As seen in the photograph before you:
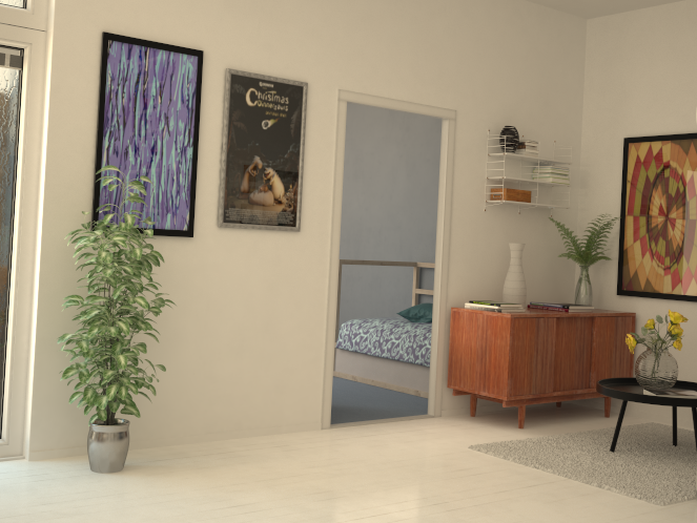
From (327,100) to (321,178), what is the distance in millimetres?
464

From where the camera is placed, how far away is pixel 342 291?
932 cm

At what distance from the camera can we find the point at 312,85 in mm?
5459

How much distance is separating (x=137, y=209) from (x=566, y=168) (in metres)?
3.15

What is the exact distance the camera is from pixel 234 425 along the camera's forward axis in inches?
207

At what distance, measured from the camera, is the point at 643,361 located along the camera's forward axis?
5195mm

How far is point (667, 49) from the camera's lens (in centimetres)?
630

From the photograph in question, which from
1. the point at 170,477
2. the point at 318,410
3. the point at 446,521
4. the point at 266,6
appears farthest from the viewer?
the point at 318,410

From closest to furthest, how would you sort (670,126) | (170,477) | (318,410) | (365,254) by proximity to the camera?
1. (170,477)
2. (318,410)
3. (670,126)
4. (365,254)

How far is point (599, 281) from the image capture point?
22.1 feet

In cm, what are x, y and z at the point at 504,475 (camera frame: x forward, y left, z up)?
(463, -77, -106)

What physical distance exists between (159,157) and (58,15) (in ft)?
2.74

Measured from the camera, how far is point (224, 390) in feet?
17.1

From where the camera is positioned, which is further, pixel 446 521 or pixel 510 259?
pixel 510 259

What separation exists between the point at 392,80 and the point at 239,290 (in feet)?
5.46

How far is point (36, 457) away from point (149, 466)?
21.6 inches

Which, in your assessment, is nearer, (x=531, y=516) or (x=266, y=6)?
(x=531, y=516)

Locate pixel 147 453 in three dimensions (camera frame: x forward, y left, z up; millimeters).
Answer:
(4857, 1012, -970)

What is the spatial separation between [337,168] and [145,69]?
51.1 inches

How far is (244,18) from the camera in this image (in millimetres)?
5176

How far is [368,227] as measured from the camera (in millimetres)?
9008

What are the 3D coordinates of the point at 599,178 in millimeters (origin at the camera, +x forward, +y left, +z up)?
(6746, -1853, 616)

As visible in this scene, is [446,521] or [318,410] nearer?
[446,521]
